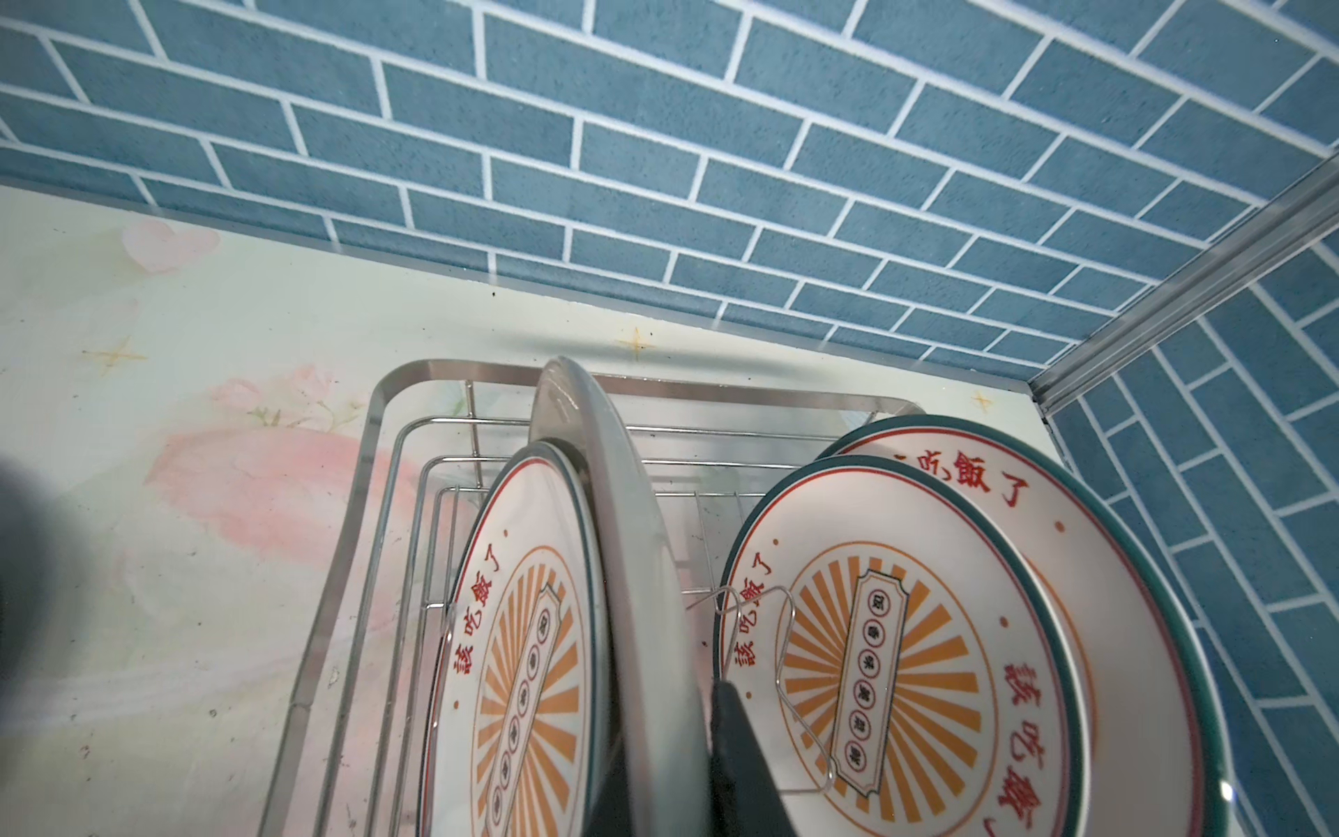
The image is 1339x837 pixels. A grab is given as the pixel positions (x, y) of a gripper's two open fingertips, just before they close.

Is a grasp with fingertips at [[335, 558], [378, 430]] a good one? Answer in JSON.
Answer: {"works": true}

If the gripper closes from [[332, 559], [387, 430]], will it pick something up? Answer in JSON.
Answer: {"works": true}

